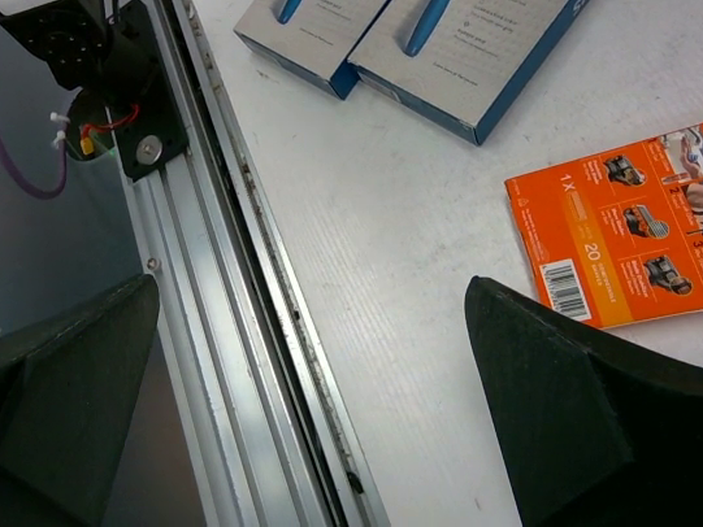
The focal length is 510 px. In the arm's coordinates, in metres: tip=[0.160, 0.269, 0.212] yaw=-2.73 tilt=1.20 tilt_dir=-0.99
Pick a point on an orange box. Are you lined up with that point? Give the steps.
Orange box: at (624, 227)
Spot straight below the gripper: (437, 329)
Offset right in the image ≈ 0.112 m
Offset up in the image ≈ 0.049 m
Image right, in the arm's axes = (cos(yaw), sin(yaw)) = (cos(-2.73), sin(-2.73)) = (-0.916, -0.400)
Image up, in the arm's axes = (-sin(yaw), cos(yaw)) = (0.400, -0.916)
Move = offset right × image right + offset up × image up = 0.112 × (-0.916, -0.400) + 0.049 × (0.400, -0.916) = (-0.083, -0.090) m
Target = tip + move = (0.160, 0.269) + (-0.083, -0.090) = (0.077, 0.179) m
Distance to move = √((-0.083)² + (-0.090)²) = 0.122 m
Lined up (within 0.02 m)? 0.122 ≥ 0.02, so no
